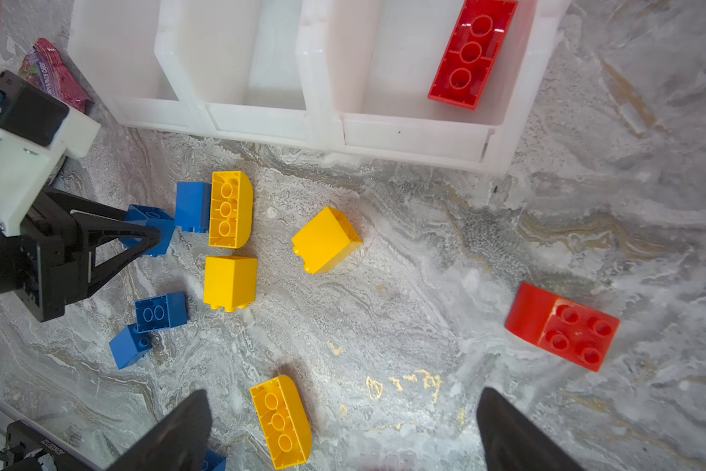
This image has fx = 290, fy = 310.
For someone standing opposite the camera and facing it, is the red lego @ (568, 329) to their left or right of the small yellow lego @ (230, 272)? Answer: Left.
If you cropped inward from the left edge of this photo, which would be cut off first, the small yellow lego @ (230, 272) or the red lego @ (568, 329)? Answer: The small yellow lego.
